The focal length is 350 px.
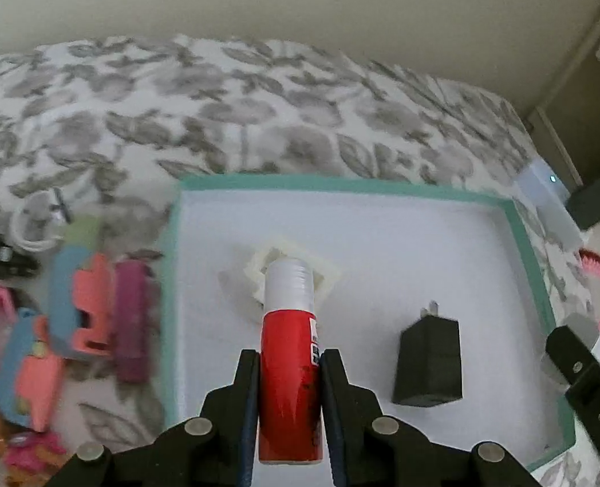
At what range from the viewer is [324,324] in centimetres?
22.3

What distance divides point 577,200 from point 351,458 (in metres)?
0.384

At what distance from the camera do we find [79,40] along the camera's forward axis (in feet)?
1.120

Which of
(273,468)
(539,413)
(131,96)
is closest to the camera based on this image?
(273,468)

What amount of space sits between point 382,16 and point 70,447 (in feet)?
1.795

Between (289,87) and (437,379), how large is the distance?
0.986 feet

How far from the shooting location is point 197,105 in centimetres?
30.4

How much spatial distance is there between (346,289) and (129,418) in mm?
165

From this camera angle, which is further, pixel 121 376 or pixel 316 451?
pixel 121 376

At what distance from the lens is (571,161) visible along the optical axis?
1.344ft

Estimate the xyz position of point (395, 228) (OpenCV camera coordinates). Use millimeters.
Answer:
(76, -13, 273)

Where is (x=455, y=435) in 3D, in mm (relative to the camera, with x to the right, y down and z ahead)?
(110, 131, 201)

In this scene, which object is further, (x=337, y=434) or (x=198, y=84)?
(x=198, y=84)

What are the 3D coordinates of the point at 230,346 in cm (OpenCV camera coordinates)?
(-4.2, 6.2, 20.5)

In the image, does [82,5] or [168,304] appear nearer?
[168,304]

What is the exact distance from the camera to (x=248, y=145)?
285 mm

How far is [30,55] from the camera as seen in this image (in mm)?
320

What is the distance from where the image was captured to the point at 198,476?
6.1 centimetres

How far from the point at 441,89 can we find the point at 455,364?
14.56 inches

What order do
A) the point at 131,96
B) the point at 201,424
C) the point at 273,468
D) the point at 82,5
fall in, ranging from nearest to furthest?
the point at 201,424
the point at 273,468
the point at 131,96
the point at 82,5

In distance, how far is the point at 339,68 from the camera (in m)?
0.379

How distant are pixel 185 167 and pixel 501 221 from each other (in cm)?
28.7

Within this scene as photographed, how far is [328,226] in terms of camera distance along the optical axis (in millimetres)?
259
